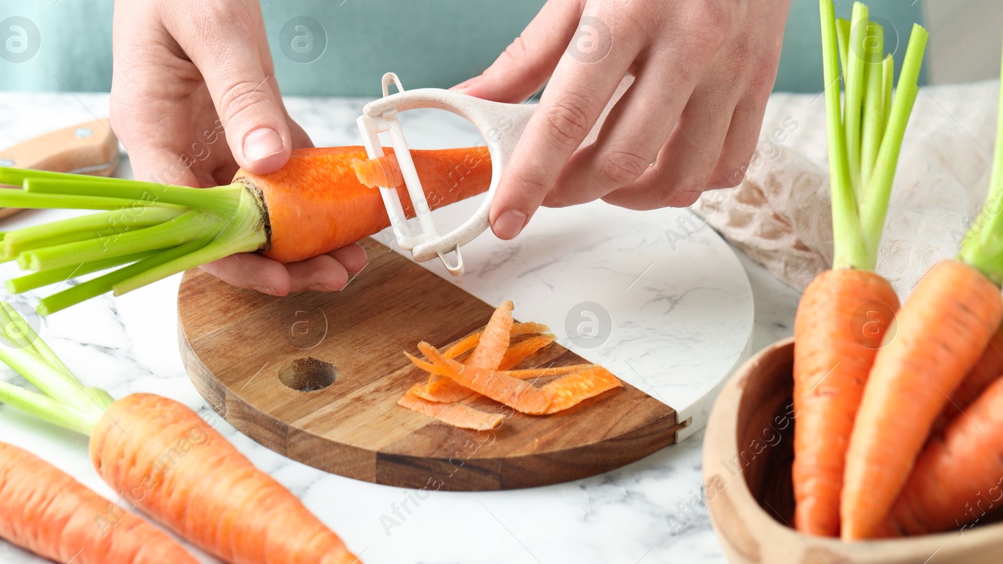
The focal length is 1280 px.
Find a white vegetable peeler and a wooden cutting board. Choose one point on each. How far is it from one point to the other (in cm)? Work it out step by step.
White vegetable peeler: pixel (491, 131), depth ≈ 58.7 cm
Wooden cutting board: pixel (363, 375), depth ≈ 57.5 cm
Gap across the image ≈ 12.4 cm
Depth gap = 58.7 - 57.5 = 1.2 cm
Straight-line distance = √(gap across the image² + depth gap²) = √(12.4² + 1.2²) = 12.5 cm
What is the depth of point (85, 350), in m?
0.607
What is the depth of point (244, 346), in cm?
59.1
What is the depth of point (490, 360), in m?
0.569
